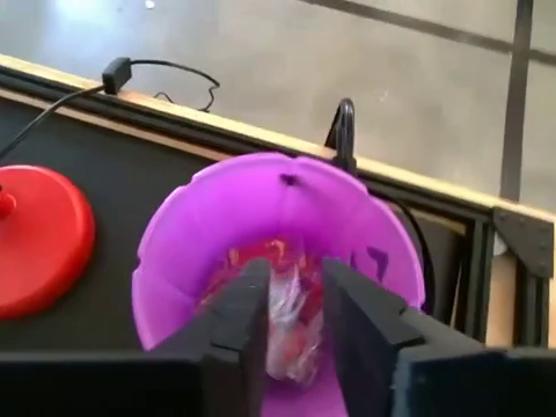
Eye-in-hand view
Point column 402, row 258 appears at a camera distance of 254 millimetres.
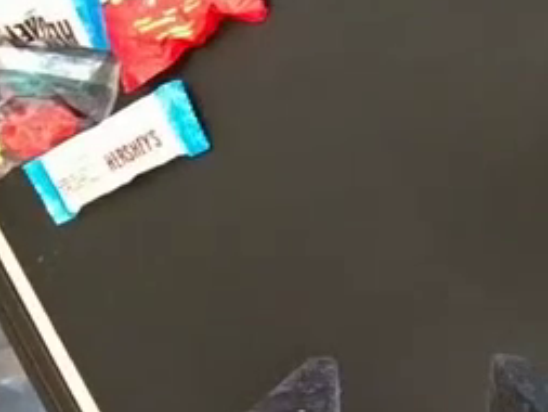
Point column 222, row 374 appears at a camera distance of 344 millimetres.
